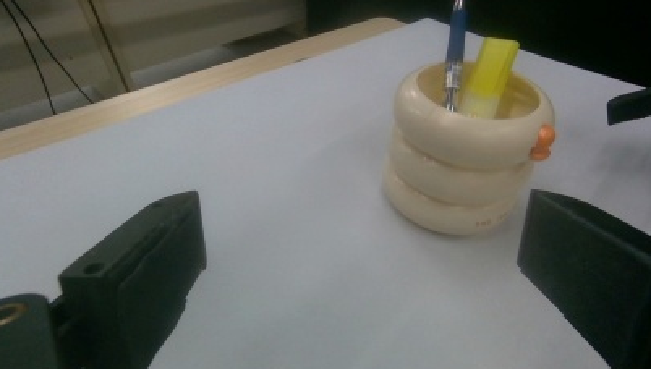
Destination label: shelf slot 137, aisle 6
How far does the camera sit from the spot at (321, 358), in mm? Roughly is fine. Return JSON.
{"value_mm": 200}
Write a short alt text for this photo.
Ridged holder on a white tabletop
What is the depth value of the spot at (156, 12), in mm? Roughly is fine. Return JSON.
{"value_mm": 1357}
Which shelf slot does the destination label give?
The label gives shelf slot 137.
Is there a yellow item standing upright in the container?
Yes, a yellow item is standing in the container.
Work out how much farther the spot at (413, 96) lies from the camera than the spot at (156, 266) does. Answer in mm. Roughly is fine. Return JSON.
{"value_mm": 152}
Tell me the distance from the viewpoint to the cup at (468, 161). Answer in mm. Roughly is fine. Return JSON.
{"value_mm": 210}
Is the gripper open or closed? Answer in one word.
Open
